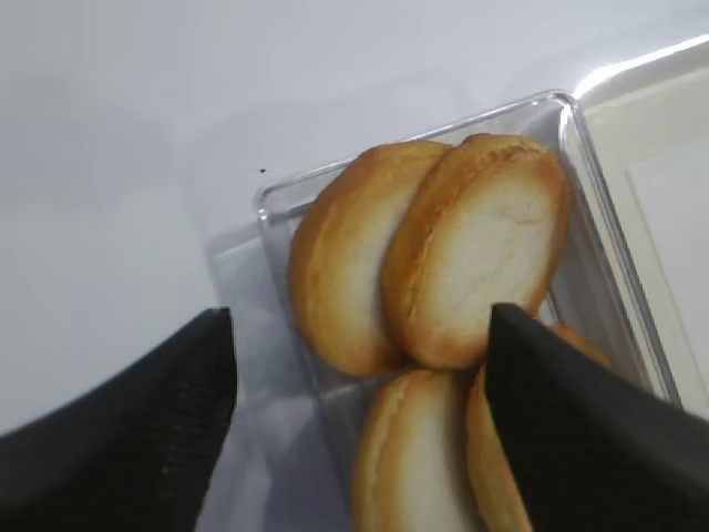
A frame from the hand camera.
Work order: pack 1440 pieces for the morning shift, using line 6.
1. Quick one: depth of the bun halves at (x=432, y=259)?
The bun halves at (x=432, y=259) lies at roughly 7.4in from the camera.
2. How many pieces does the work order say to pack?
1440 pieces
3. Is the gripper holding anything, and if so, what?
Nothing that can be clearly seen
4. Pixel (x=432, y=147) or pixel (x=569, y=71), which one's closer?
Looking at pixel (x=569, y=71) and pixel (x=432, y=147), the camera sits closer to pixel (x=432, y=147).
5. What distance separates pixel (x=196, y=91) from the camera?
From where the picture was taken, pixel (x=196, y=91) is about 10.2in away.
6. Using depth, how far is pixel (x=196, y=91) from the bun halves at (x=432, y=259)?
The distance separating pixel (x=196, y=91) and the bun halves at (x=432, y=259) is roughly 5.8in.
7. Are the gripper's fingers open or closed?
Open
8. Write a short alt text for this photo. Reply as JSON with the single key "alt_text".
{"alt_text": "Golden-brown pieces of bread in a clear plastic container, seen from above between two dark, blurry gripper fingers."}
